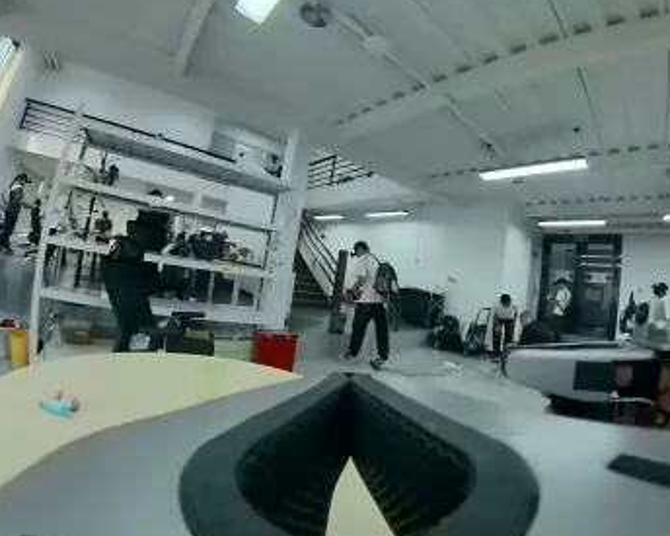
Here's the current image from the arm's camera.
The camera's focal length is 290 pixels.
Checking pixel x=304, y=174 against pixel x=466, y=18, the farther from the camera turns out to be pixel x=304, y=174.
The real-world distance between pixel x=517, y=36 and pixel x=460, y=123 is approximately 4 feet.
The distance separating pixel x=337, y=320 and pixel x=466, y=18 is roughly 12 feet.
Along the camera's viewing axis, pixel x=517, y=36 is 5 feet out.
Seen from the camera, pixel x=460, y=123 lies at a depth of 9 feet.
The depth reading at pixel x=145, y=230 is 9 feet.
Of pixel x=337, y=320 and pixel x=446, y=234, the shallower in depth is pixel x=337, y=320.
